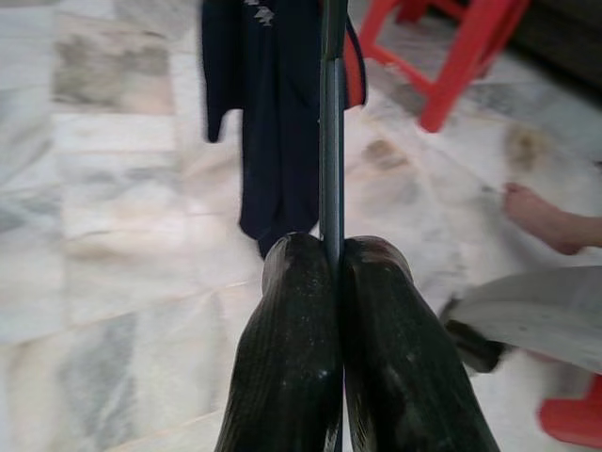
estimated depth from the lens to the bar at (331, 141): 0.09m
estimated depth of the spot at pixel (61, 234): 0.85m
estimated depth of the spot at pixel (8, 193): 0.87m
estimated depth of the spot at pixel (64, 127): 0.95m
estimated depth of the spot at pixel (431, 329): 0.06m
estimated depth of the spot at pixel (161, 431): 0.73m
